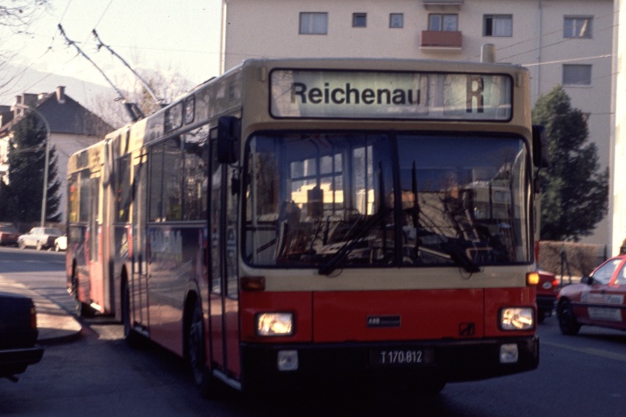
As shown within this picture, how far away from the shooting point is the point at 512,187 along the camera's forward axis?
8.53m

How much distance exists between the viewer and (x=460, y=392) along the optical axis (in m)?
10.7

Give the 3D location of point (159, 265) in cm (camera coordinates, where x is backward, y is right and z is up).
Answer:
(-1208, -170, -62)

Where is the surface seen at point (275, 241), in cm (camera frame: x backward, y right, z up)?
(-815, -28, -25)

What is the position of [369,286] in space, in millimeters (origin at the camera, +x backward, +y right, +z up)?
(-8167, 425, -583)

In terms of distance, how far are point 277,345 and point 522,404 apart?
9.63 feet

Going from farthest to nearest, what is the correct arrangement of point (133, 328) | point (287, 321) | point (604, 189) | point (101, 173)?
point (604, 189) > point (101, 173) > point (133, 328) > point (287, 321)

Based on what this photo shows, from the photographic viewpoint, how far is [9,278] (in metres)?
32.6

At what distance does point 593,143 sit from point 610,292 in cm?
4029

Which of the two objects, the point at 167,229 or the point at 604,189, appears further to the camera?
the point at 604,189

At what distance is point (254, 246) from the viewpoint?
8169 millimetres

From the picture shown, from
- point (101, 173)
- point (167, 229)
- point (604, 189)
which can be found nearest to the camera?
point (167, 229)

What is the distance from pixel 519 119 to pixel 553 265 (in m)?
34.4

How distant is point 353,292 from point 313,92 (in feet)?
5.22

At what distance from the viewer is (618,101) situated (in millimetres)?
44045

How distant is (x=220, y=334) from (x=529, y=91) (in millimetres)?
3280

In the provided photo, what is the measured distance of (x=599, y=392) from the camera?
10800 mm

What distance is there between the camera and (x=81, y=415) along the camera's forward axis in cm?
958

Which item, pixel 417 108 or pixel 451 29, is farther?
pixel 451 29

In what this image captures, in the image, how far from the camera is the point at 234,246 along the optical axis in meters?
8.42

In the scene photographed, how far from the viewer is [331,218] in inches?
320

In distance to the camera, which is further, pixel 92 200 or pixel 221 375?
pixel 92 200

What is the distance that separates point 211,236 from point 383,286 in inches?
74.4
